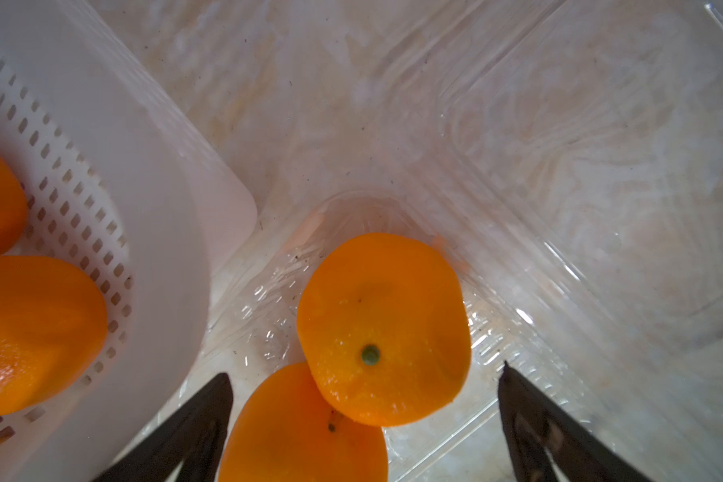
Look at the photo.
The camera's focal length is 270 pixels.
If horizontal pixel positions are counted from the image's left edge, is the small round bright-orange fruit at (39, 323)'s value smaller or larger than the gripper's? smaller
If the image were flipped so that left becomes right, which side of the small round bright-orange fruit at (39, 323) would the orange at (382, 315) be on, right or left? left
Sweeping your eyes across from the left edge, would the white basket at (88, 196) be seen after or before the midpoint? before
